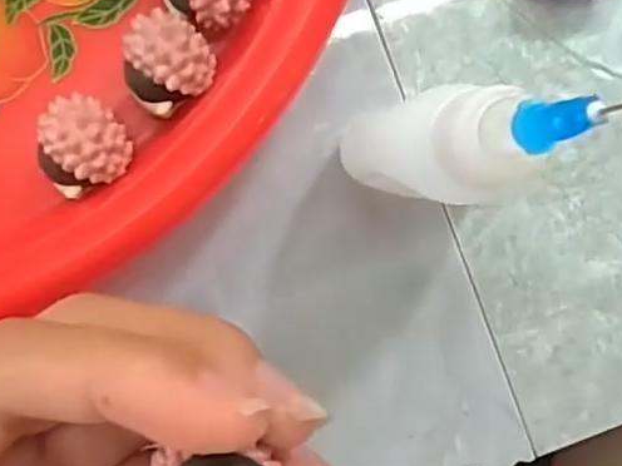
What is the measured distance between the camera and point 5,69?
0.160 m

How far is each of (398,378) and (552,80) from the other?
79 mm

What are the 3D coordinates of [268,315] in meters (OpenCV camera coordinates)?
(-0.010, 0.019, 0.169)

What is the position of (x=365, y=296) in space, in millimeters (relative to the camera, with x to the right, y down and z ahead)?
(12, 15, 173)

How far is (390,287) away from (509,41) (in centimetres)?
6.4

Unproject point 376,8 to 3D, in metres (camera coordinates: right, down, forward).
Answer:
(0.015, -0.052, 0.171)

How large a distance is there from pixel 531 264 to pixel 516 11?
0.195 ft

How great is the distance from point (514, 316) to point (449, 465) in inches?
1.52

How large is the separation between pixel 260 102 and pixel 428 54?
5.0cm

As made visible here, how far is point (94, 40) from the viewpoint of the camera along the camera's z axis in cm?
16.2

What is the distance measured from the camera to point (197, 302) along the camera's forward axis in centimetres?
16.8

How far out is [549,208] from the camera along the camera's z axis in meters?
0.177

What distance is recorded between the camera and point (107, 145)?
0.147 meters

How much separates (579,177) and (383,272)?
0.170 feet

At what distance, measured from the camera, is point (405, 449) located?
175 mm

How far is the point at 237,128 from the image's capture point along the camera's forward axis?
0.142 metres

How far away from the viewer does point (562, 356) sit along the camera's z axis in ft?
0.587

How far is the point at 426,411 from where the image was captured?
0.576 feet
